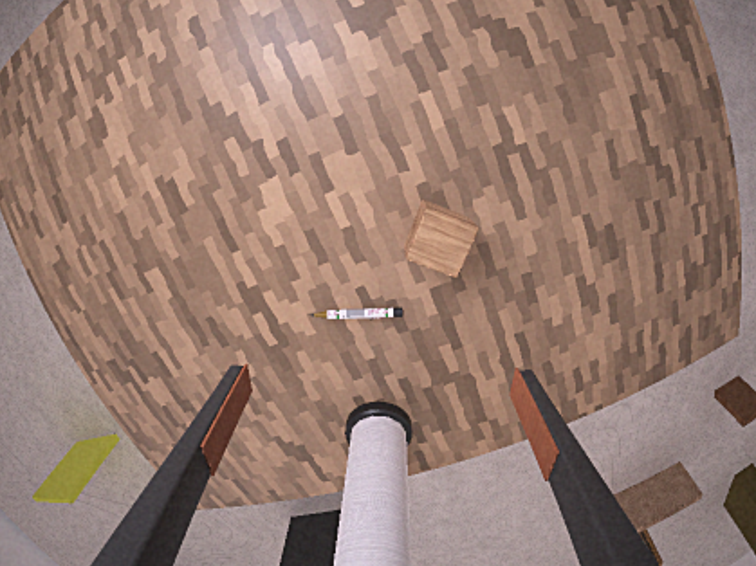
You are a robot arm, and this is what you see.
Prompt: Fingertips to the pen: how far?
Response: 13 inches

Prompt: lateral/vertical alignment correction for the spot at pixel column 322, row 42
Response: 2 inches to the left; 7 inches up

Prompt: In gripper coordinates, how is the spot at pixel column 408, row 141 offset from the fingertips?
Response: 1 inch to the right; 2 inches up; 13 inches forward

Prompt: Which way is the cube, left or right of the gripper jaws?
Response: right

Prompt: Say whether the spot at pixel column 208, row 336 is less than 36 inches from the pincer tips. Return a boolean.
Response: true

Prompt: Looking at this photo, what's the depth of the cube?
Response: 14 inches

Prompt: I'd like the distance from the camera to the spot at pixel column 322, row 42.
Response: 14 inches

